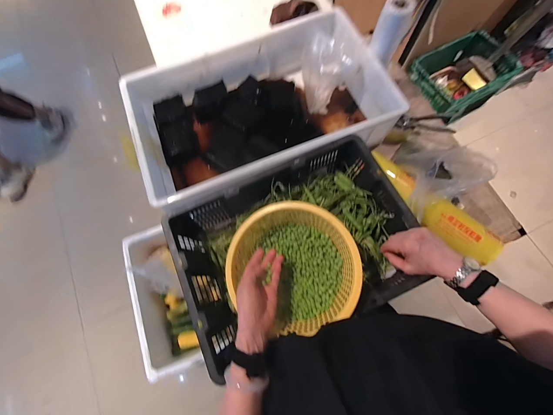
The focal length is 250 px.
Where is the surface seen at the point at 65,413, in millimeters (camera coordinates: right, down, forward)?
(-1018, 992, 1182)

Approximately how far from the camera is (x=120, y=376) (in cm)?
142.0

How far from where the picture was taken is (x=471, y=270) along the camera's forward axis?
41.5cm

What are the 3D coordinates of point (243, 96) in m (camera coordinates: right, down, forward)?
(-0.102, -0.344, 0.765)

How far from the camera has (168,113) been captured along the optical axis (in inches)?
28.30

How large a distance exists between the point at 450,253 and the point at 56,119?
2.086 metres

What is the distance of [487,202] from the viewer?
2.166 feet

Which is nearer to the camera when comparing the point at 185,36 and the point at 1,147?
the point at 185,36

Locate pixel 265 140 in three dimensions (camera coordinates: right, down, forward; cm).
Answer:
(-3.7, -21.7, 79.5)

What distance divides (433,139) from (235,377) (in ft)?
2.540

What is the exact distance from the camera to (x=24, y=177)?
1379 millimetres

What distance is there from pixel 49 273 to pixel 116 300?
0.355m

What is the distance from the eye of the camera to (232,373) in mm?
371

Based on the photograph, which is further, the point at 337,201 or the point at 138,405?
the point at 138,405

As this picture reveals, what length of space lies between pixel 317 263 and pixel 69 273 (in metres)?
1.407

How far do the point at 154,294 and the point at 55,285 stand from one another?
0.612 metres

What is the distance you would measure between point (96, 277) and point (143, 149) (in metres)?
1.151

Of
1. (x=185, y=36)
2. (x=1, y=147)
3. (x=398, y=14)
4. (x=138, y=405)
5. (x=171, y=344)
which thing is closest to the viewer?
(x=398, y=14)

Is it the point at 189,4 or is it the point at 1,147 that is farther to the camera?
the point at 1,147

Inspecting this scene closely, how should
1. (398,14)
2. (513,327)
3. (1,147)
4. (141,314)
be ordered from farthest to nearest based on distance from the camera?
(1,147)
(141,314)
(398,14)
(513,327)

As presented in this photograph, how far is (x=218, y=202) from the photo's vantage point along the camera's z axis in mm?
561

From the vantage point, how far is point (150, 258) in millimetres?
1099

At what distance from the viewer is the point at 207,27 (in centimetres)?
78.5
